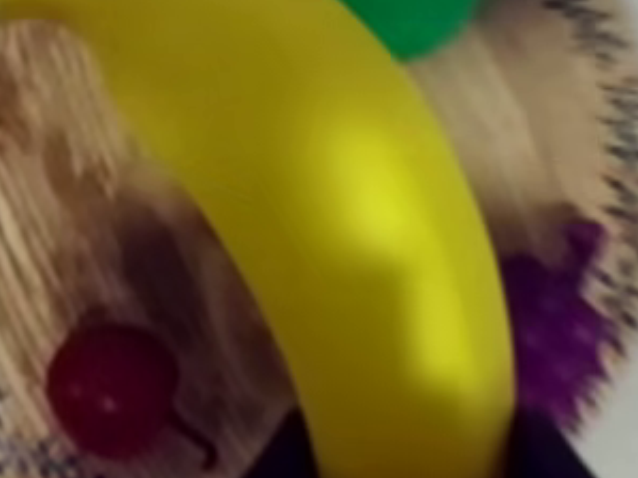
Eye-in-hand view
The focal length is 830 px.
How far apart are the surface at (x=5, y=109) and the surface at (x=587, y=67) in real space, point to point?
21.8 cm

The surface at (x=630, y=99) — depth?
30.3 cm

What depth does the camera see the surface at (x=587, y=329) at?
26.5 cm

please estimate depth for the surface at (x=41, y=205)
29.0 cm

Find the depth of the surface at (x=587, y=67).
30.2 cm

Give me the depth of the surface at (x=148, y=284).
29.9 cm

